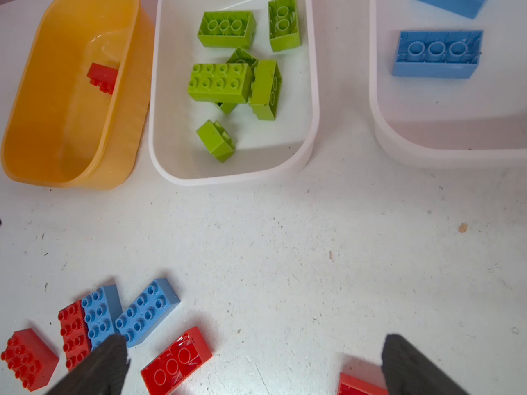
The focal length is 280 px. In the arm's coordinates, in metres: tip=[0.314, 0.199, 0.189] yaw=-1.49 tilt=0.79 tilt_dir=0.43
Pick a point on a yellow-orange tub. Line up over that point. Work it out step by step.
Yellow-orange tub: at (65, 126)
Spot straight below the gripper: (311, 299)
Error right in the image ≈ -0.334 m
Error up in the image ≈ 0.215 m
Image right, in the arm's axes = (cos(yaw), sin(yaw)) = (cos(-1.49), sin(-1.49)) = (0.081, -0.997)
Image up, in the arm's axes = (-sin(yaw), cos(yaw)) = (0.997, 0.081)
Move = error right × image right + error up × image up = -0.334 × (0.081, -0.997) + 0.215 × (0.997, 0.081) = (0.187, 0.350) m
Goal = tip + move = (0.314, 0.199) + (0.187, 0.350) = (0.501, 0.549) m
Length of the move = √(0.187² + 0.350²) = 0.397 m
Lined up to begin with (within 0.02 m)? 0.397 ≥ 0.02, so no
